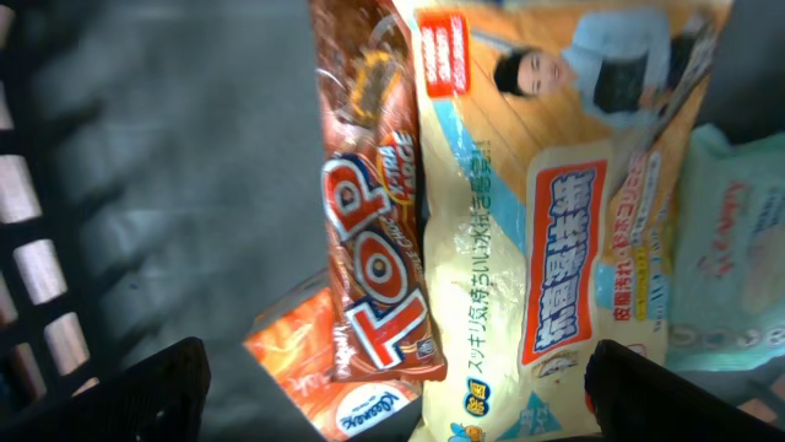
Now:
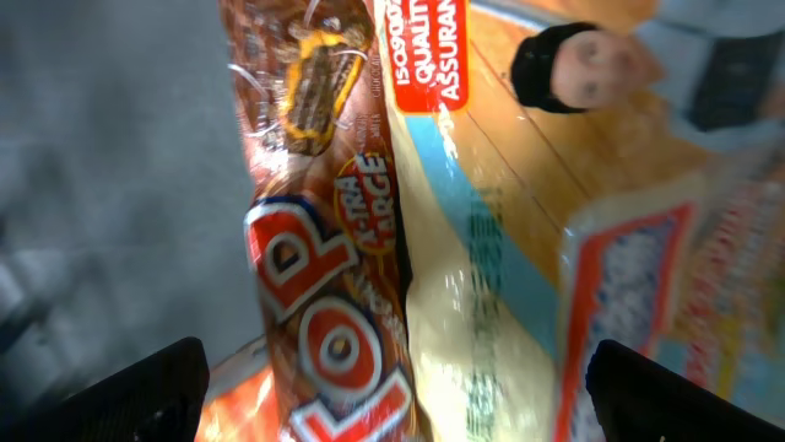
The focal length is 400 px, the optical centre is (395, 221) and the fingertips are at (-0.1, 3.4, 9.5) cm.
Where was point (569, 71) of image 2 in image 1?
[527, 74]
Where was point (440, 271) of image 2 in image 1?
[451, 199]
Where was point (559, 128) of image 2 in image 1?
[523, 107]
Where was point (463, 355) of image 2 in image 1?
[466, 262]
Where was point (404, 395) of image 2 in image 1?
[422, 307]
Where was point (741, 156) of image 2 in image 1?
[633, 133]
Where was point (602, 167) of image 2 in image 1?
[548, 130]
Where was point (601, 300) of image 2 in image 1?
[553, 218]
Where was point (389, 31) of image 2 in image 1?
[424, 48]
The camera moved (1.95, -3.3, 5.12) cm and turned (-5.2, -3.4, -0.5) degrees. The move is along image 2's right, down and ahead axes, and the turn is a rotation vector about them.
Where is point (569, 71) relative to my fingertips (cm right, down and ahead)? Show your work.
In image 1: (527, 74)
Lens distortion: small
With the camera's turn undone = (527, 74) rotated by (5.2, 3.4, 0.5) degrees = (561, 29)
Parallax in y = 29 − 71 = -42 px
Pixels from centre = 29 − 221 = -192 px
Depth = (focal length × move down − pixels from centre × move ahead) / parallax = (400 × (-3.3) − (-192) × 5.12) / (-42) = (-1320 − (-983.04)) / (-42) = -336.96 / (-42) = 8.0 cm
Right of the camera = (x − centre x) × depth / focal length = (569 − 395) × 8.0 / 400 = 3.5 cm
Down from the camera = (y − centre y) × depth / focal length = (71 − 221) × 8.0 / 400 = -3.0 cm
Offset = (right, down, depth) − fingertips = (3.5, -3.0, 8.0) − (-0.1, 3.4, 9.5) = (3.6, -6.4, -1.5) cm
Between the fingers? no
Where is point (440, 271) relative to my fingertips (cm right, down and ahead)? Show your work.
In image 1: (451, 199)
Lens distortion: small
With the camera's turn undone = (451, 199) rotated by (5.2, 3.4, 0.5) degrees = (476, 162)
Parallax in y = 162 − 271 = -109 px
Pixels from centre = 162 − 221 = -59 px
Depth = (focal length × move down − pixels from centre × move ahead) / parallax = (400 × (-3.3) − (-59) × 5.12) / (-109) = (-1320 − (-302.08)) / (-109) = -1017.92 / (-109) = 9.3 cm
Right of the camera = (x − centre x) × depth / focal length = (440 − 395) × 9.3 / 400 = 1.0 cm
Down from the camera = (y − centre y) × depth / focal length = (271 − 221) × 9.3 / 400 = 1.2 cm
Offset = (right, down, depth) − fingertips = (1.0, 1.2, 9.3) − (-0.1, 3.4, 9.5) = (1.1, -2.2, -0.2) cm
Between the fingers? no
